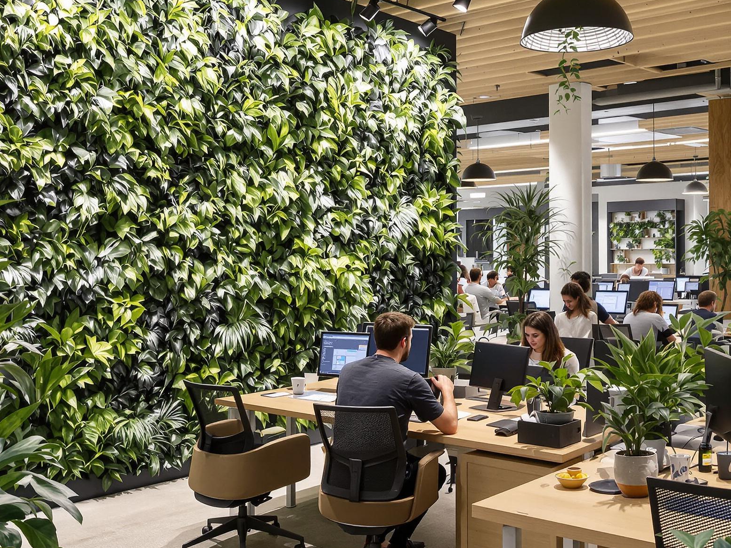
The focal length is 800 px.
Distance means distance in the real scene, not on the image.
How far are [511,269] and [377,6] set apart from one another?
2.95 metres

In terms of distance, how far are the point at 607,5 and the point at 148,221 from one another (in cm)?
357

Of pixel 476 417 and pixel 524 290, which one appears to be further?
pixel 524 290

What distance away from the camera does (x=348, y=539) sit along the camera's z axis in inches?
194

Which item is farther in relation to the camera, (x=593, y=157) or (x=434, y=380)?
(x=593, y=157)

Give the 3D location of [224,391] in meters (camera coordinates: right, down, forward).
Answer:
(-0.77, 0.65, 4.57)

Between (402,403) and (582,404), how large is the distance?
904mm

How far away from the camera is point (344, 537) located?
497cm

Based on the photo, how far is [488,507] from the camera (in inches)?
119

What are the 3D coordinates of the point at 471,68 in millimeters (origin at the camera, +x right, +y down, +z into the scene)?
(1310, -2544, 9779)

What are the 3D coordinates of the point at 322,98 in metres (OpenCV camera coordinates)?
(-0.35, -1.48, 6.80)

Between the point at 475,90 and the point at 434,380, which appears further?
the point at 475,90

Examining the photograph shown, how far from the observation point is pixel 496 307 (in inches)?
485

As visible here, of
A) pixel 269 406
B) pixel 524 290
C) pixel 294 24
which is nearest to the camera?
pixel 269 406

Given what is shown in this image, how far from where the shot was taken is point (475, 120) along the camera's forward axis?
12428 mm

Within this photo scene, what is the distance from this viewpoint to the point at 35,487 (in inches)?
83.1

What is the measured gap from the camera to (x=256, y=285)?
21.1 ft

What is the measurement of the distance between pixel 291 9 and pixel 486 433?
429 centimetres

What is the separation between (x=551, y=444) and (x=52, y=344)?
333 cm

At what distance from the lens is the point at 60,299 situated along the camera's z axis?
17.9 ft

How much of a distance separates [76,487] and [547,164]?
48.4 ft

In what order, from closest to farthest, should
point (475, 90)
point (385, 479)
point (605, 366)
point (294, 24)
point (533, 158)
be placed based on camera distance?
point (605, 366), point (385, 479), point (294, 24), point (475, 90), point (533, 158)

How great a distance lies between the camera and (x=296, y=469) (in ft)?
15.6
